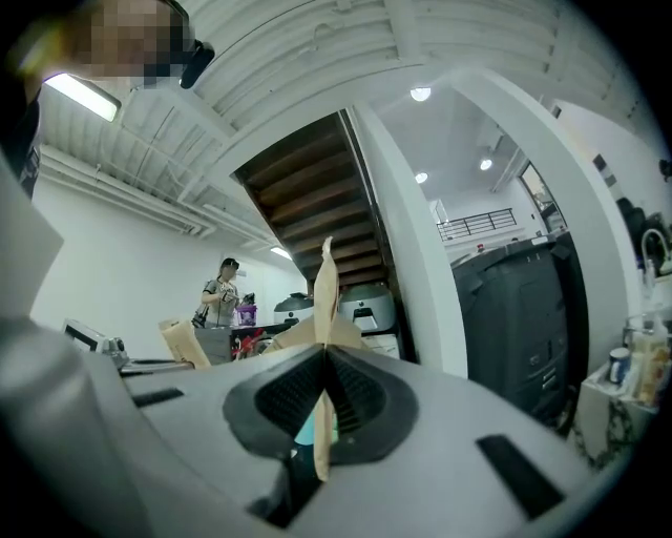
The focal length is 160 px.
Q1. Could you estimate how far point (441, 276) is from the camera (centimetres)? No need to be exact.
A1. 51 centimetres

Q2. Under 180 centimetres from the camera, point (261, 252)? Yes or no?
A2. no

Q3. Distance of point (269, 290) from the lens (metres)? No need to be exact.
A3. 3.30 metres

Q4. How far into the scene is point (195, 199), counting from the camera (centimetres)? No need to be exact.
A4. 162 centimetres

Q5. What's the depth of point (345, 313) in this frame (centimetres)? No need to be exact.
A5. 140 centimetres

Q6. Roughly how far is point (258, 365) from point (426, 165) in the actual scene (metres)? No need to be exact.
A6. 6.17 metres

